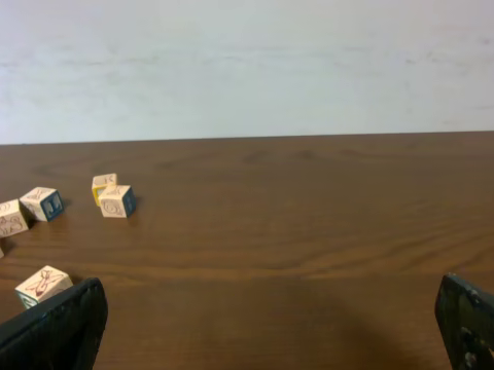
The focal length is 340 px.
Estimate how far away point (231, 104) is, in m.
0.570
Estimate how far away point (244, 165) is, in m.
0.515
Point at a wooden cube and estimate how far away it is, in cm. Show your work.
Pixel: (7, 220)
Edges: (2, 203), (12, 234)
Apparent size = √((12 - 2)² + (234 - 203)²) = 33 px
True size ≈ 3.6 cm
Depth = focal length · true size / apparent size = 340 · 3.6 / 33 = 37.1 cm
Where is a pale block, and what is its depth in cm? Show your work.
Pixel: (42, 201)
Edges: (34, 188), (53, 218)
Apparent size = √((53 - 34)² + (218 - 188)²) = 36 px
True size ≈ 4.3 cm
Depth = focal length · true size / apparent size = 340 · 4.3 / 36 = 40.6 cm
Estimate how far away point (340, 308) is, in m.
0.288
